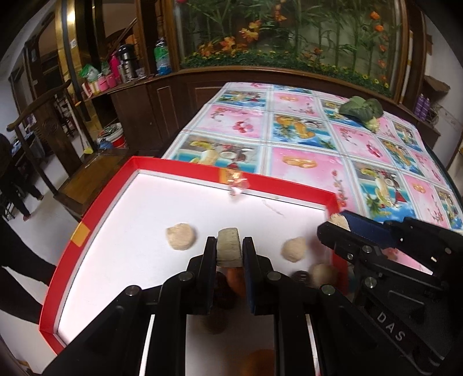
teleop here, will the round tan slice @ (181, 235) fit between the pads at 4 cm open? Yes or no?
yes
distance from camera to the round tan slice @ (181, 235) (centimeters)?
15.2 cm
